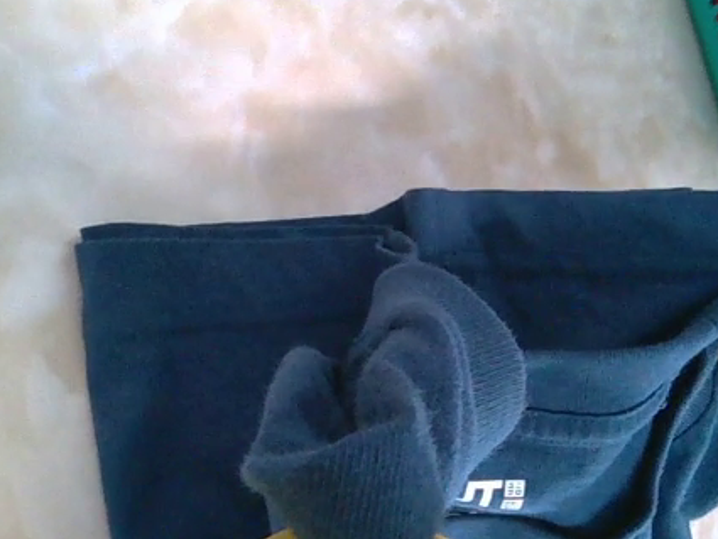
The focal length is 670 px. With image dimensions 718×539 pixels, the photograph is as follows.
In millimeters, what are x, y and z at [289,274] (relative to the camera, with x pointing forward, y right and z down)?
(193, -20, 2)

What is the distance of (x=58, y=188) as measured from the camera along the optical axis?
0.592ft

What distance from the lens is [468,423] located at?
3.39 inches

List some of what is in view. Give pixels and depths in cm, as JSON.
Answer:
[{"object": "t-shirt", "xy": [215, 326], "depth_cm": 18.6}]

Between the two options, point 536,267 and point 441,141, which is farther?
point 441,141

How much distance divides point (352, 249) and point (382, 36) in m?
0.112

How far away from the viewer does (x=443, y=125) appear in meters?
0.280

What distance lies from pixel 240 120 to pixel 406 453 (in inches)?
6.77

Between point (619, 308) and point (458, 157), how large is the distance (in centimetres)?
11.2

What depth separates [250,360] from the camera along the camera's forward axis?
18.5 centimetres

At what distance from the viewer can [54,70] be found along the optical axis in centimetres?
18.6

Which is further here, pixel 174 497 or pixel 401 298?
pixel 174 497

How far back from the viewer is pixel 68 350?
0.174 m

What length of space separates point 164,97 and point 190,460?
10.9cm

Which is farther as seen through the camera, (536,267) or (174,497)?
(536,267)

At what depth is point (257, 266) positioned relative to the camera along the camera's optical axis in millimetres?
192

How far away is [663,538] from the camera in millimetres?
227

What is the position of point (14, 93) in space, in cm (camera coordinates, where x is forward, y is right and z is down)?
(17.9, -9.2, -4.7)
